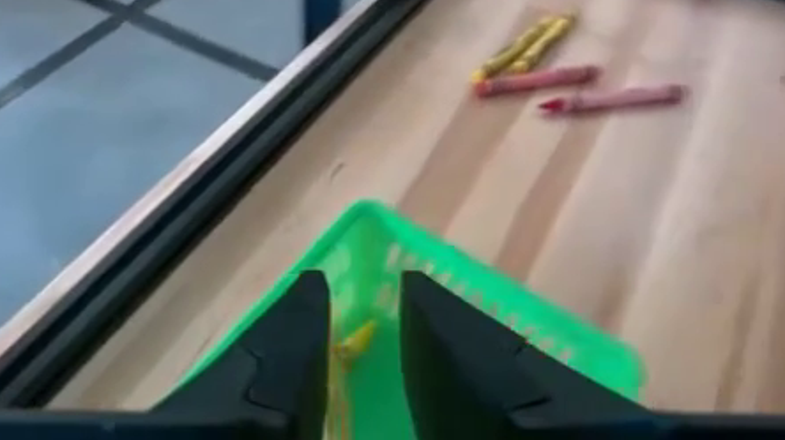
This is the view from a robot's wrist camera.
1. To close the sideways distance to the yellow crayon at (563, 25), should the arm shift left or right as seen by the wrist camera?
right
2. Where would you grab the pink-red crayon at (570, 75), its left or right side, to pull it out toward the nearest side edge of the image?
right
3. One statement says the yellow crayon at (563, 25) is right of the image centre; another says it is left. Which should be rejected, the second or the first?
the second
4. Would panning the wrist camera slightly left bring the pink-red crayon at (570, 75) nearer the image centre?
no
